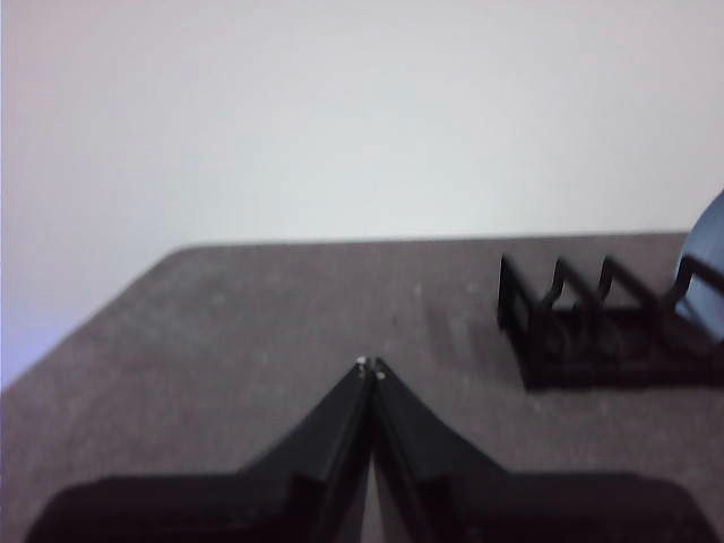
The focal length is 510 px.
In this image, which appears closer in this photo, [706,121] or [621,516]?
[621,516]

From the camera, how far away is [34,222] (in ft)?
2.52

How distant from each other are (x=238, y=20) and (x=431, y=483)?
732 mm

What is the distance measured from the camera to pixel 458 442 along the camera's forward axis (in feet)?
0.29

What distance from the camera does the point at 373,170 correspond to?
0.75 m

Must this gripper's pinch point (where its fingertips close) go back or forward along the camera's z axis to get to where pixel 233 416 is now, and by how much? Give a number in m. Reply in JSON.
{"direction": "forward", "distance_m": 0.273}

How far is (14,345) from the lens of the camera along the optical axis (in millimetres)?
824

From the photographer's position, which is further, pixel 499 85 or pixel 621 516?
pixel 499 85

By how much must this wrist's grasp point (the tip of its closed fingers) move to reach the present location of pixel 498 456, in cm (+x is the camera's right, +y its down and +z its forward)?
(8.7, 9.9, 21.9)

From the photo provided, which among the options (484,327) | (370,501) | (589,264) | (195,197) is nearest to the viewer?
(370,501)

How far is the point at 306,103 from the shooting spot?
71.4 centimetres

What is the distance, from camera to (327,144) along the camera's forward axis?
2.410ft

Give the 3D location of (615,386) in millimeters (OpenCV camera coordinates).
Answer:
(196, 91, 412)

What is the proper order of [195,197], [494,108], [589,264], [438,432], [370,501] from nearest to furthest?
1. [438,432]
2. [370,501]
3. [589,264]
4. [494,108]
5. [195,197]

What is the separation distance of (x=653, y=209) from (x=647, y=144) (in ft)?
0.32

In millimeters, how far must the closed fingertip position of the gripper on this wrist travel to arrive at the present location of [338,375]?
326

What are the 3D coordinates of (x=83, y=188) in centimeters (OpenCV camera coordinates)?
(-41.9, -12.2, 75.4)

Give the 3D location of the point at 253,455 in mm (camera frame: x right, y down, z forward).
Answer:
(-82, 130, 365)

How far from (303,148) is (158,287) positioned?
27.5 cm

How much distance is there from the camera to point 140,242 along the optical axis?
78.5cm

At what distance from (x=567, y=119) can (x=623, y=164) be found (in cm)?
10.7

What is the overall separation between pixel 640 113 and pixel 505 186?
20.0cm

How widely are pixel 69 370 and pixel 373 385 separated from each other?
46.7 cm

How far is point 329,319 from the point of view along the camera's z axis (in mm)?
548

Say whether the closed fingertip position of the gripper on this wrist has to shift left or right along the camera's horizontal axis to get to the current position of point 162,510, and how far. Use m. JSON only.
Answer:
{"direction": "left", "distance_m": 0.021}

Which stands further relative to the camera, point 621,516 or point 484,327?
point 484,327

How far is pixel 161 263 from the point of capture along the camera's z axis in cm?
74.2
